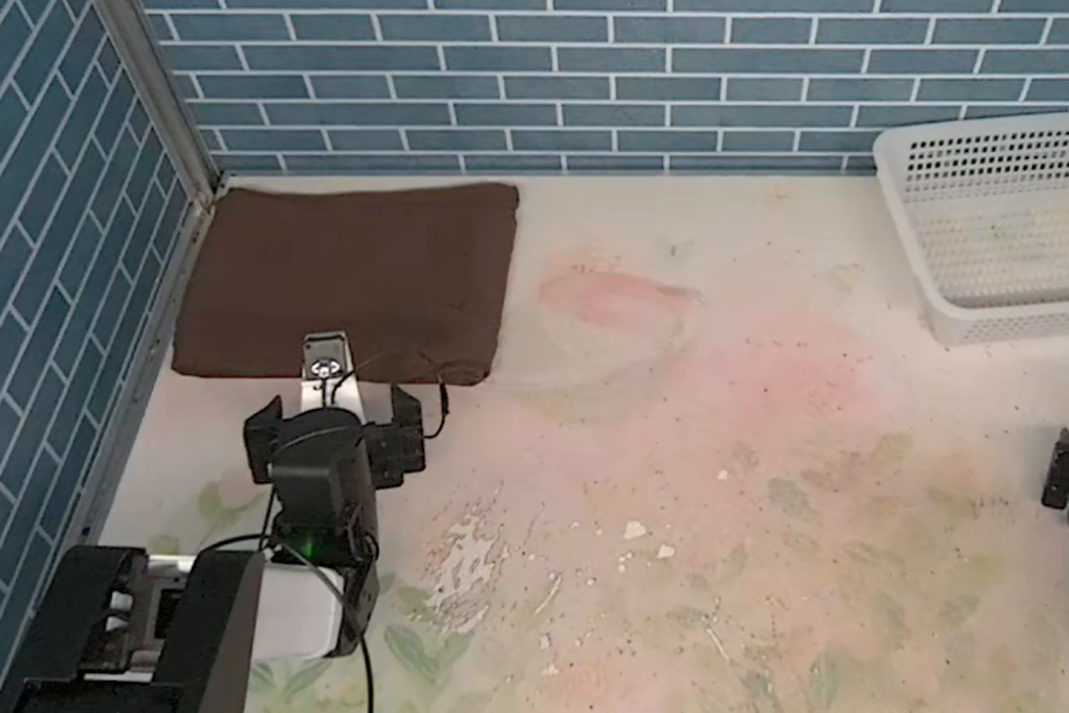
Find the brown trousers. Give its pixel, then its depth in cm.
(418, 281), 111.9 cm
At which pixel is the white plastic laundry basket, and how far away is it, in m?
(1008, 226), 1.188 m
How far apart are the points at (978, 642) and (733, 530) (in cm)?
22.9
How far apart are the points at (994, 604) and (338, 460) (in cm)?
57.1
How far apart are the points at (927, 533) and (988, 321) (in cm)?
21.4
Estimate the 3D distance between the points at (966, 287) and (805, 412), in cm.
24.2
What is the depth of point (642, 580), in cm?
92.3
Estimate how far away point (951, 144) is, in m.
1.16
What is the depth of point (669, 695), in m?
0.86
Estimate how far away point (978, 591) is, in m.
0.92
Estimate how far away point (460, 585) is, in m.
0.92
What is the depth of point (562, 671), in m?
0.87
